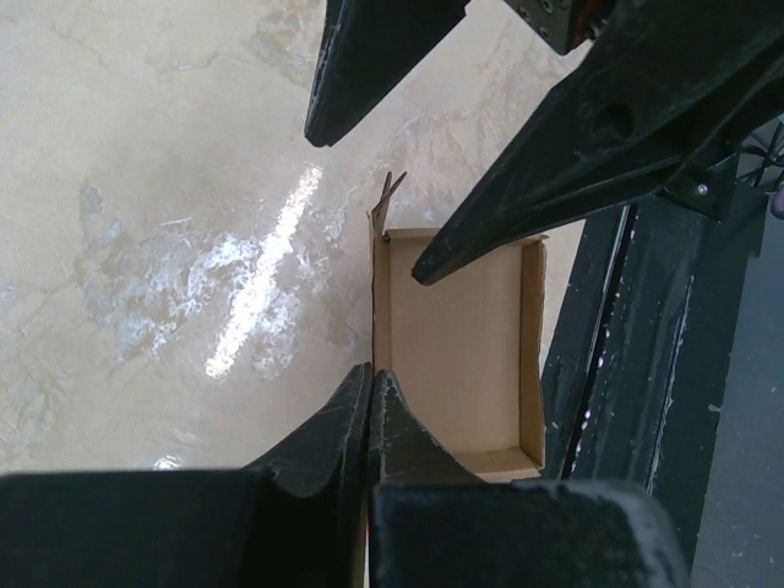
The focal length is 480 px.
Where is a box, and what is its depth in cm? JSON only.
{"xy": [458, 339], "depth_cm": 27.2}
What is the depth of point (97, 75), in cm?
31.6
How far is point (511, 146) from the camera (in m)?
0.110
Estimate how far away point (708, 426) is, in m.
0.369
